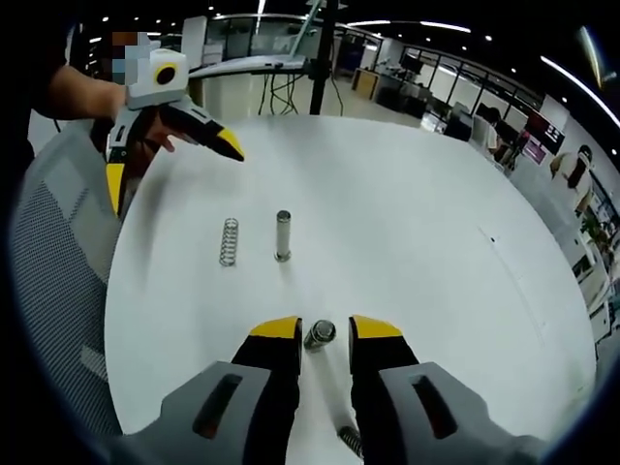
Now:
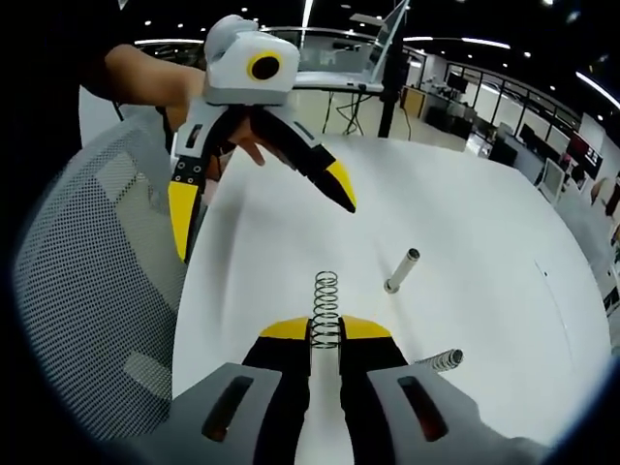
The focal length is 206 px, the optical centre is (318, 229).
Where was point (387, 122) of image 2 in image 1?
[318, 99]
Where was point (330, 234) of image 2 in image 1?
[234, 206]
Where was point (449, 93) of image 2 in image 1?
[404, 74]
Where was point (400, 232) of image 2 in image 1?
[306, 199]
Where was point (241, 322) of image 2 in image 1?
[153, 290]
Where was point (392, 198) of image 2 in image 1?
[305, 168]
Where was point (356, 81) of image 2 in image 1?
[276, 61]
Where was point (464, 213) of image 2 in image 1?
[388, 179]
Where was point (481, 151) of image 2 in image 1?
[436, 130]
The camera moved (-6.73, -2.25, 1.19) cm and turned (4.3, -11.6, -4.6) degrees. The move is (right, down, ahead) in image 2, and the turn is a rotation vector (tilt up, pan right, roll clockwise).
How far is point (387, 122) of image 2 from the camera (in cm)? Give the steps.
In image 1: (318, 99)
Lens distortion: too large to triangulate
Depth ≈ 58.8 cm
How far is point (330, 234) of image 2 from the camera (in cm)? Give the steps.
In image 1: (234, 206)
Lens distortion: too large to triangulate
Depth ≈ 24.4 cm
